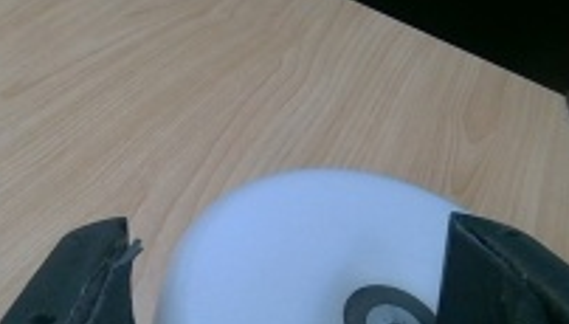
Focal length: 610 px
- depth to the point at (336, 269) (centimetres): 11.5
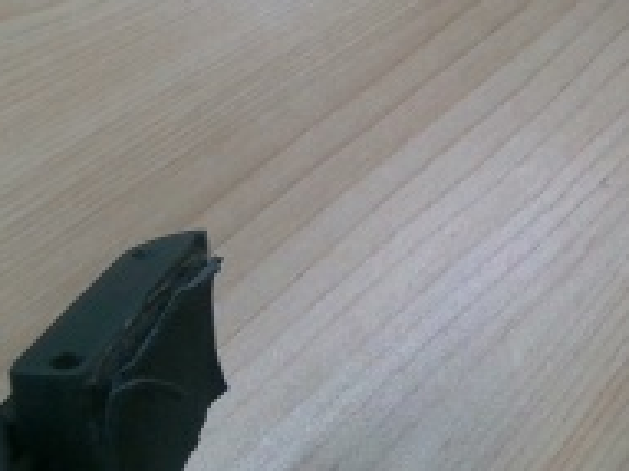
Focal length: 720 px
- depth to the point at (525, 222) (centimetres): 17.6
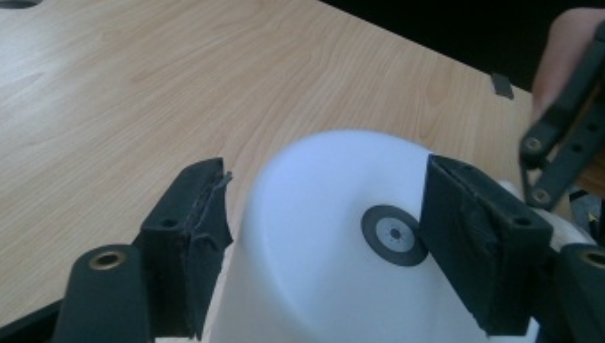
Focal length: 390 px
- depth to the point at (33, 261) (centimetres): 18.6
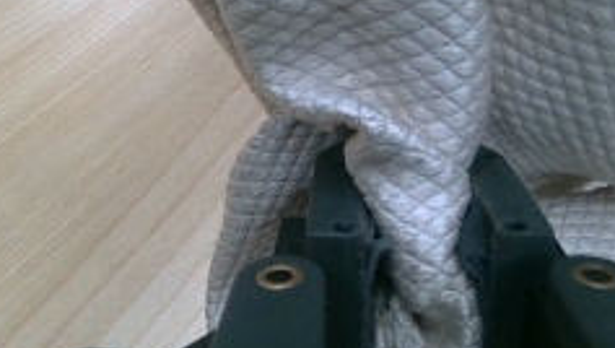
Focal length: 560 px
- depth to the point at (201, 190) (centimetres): 18.8
